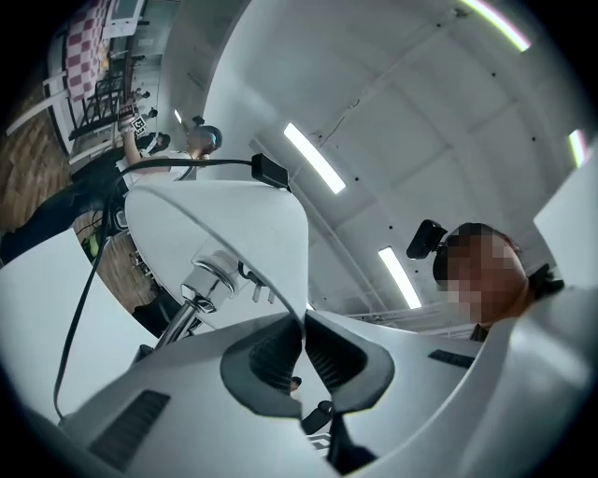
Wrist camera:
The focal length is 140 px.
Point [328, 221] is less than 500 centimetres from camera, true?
yes
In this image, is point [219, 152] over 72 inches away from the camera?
yes
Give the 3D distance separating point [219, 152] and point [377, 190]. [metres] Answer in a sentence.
distance from point [219, 152] to point [377, 190] is roughly 3.410 metres
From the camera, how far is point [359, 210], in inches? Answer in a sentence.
From the viewpoint of this photo, point [359, 210] is 101.8 inches away.
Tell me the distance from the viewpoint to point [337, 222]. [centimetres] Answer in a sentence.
Relative to the camera, point [337, 222] sits at a depth of 295.3 centimetres.
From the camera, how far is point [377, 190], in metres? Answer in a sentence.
Along the camera's viewing axis, point [377, 190] is 2.245 metres out.
